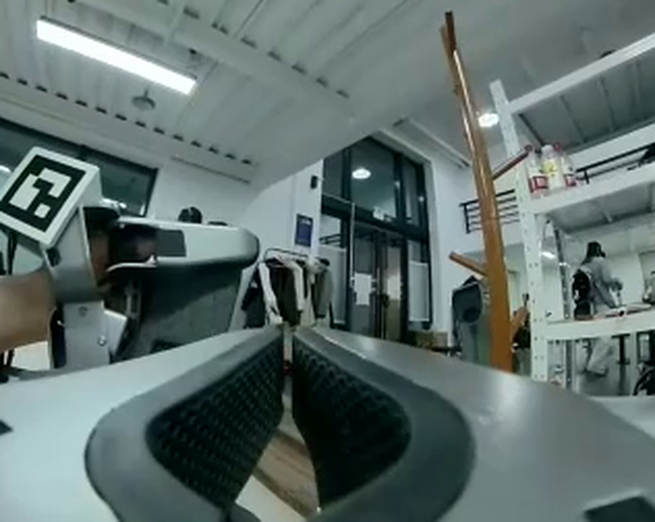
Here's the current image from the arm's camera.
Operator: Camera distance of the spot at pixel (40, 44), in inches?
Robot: ~62.6 in
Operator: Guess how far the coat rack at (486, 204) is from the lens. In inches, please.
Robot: ~20.6 in
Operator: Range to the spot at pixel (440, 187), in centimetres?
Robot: ~704.0 cm
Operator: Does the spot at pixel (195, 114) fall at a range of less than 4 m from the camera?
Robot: Yes
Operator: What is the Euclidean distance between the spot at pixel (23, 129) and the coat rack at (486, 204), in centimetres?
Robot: ~437.3 cm
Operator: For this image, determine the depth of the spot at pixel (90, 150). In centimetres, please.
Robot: ~290.2 cm
